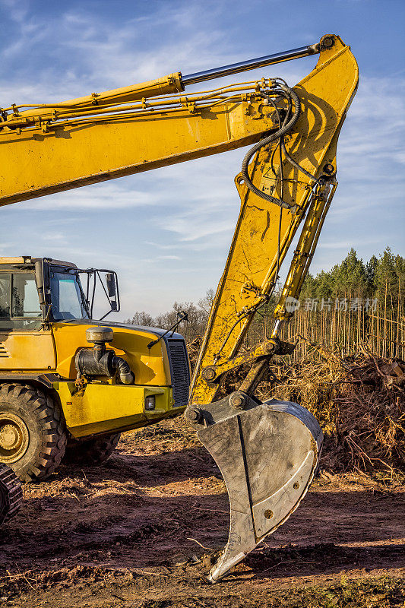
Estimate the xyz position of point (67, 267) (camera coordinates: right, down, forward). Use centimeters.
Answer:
(-206, -56, 908)

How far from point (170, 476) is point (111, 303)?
2.92 m

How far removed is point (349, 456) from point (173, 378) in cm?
335

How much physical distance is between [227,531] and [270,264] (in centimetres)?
287

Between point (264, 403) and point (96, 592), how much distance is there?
197cm

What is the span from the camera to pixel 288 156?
529 cm

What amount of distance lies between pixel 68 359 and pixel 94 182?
2.99 meters

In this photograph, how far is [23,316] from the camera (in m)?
8.58

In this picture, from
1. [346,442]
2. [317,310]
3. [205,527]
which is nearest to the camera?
[205,527]

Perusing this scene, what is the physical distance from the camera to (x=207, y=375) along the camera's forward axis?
520 cm

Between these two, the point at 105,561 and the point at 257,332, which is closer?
the point at 105,561

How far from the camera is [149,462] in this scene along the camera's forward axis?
1057cm

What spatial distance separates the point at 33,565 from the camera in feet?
17.0

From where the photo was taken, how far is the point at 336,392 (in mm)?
10805

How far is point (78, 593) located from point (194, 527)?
199cm

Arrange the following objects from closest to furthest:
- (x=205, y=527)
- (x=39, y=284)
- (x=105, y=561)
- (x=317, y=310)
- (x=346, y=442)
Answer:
(x=105, y=561), (x=205, y=527), (x=39, y=284), (x=346, y=442), (x=317, y=310)

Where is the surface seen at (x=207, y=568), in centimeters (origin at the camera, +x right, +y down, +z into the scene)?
(4, 220, 496)

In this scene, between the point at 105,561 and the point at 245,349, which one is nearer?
the point at 105,561

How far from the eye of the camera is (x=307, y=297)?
44094mm

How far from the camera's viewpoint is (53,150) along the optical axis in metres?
6.41

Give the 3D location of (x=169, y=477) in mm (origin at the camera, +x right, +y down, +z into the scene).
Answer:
(-516, 2740, 9414)

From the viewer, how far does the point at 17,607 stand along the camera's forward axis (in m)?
4.37

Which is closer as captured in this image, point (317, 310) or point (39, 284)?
point (39, 284)
